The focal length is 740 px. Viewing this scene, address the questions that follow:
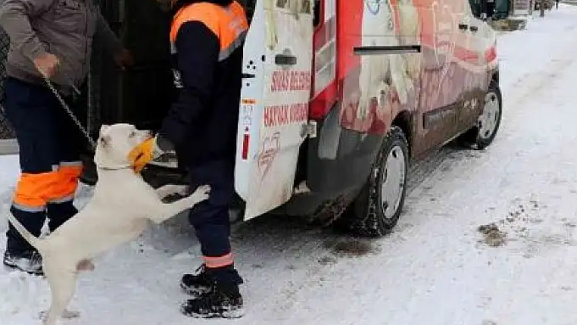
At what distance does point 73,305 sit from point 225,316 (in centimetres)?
81

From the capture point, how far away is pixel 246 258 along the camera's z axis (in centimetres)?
465

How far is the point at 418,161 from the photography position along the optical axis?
5788mm

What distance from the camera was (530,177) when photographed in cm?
677

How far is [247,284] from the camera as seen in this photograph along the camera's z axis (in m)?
4.27

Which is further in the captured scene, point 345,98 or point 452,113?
point 452,113

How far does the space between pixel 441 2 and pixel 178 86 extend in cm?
219

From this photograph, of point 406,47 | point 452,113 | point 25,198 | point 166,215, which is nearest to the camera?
point 166,215

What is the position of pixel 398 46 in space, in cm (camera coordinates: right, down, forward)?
(70, -74, 473)

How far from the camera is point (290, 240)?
4.98m

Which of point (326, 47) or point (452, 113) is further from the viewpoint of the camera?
point (452, 113)

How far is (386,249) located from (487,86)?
3.20 metres

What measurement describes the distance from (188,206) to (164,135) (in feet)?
1.22

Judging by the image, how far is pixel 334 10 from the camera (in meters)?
4.04

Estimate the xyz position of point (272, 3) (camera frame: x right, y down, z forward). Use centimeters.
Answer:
(-8, -77, 356)

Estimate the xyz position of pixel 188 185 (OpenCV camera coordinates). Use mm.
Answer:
(-545, 125, 4002)

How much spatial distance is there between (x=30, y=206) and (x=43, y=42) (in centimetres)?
94

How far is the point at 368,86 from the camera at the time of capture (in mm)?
4410

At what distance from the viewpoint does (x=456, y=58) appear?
237 inches

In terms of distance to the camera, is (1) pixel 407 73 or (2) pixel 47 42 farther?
(1) pixel 407 73

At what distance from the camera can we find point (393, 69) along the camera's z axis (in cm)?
471

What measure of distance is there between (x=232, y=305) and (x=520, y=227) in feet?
8.15

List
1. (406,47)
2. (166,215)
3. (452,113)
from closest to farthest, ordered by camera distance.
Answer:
1. (166,215)
2. (406,47)
3. (452,113)
